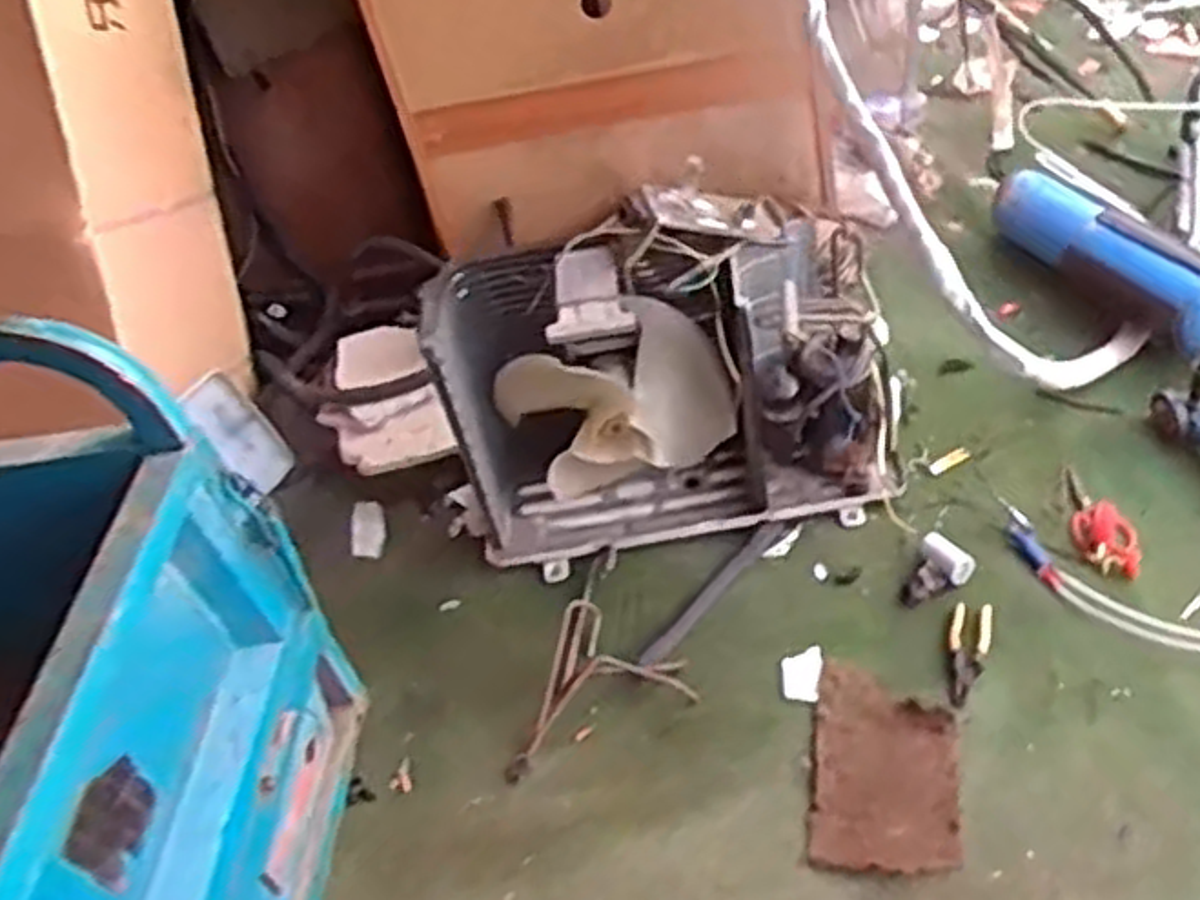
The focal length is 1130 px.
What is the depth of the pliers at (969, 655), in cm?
183.0
